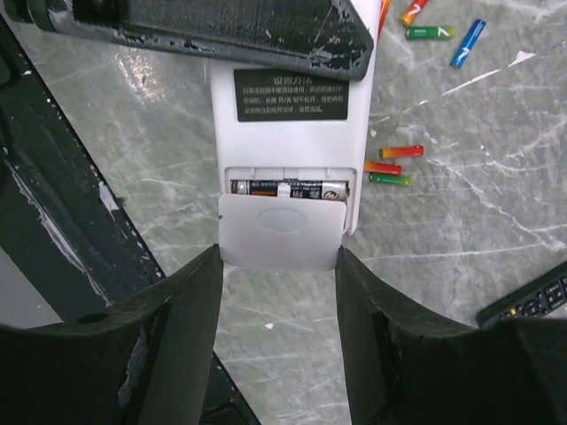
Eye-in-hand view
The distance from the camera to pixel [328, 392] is 455mm.
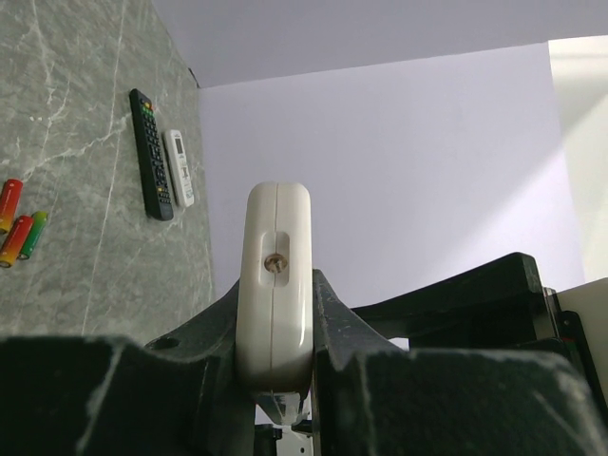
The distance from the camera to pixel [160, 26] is 683mm.
